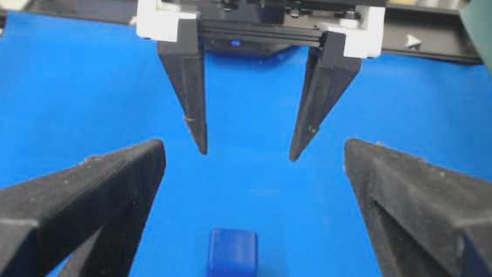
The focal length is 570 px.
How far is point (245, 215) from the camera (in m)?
0.526
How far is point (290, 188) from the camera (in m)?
0.566
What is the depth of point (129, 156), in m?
0.134
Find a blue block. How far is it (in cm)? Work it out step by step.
Position in the image: (233, 247)
Endpoints: (207, 262), (257, 266)
Span in the image = sqrt((257 - 207)^2 + (266 - 262)^2) = 50 px
True span: about 3.8 cm
Distance = focal length * true span / span in the image = 570 * 3.8 / 50 = 43.3 cm
